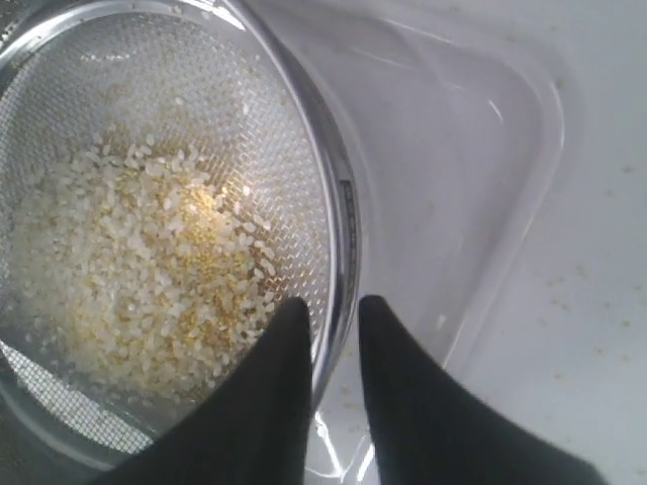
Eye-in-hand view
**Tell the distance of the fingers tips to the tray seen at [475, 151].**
8.4 centimeters.

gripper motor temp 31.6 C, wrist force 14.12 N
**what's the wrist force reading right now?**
The wrist force reads 14.12 N.

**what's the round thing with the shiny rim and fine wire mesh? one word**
Strainer

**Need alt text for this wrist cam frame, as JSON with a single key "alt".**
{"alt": "Wrist camera view of a metal mesh strainer holding pale and yellow grains, next to a clear plastic container on a white surface, with dark gripper fingers at the bottom."}

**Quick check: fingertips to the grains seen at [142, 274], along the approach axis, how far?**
7.1 centimeters.

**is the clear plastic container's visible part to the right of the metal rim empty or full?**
The visible part of the clear container looks empty.

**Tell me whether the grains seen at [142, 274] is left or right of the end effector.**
Left.

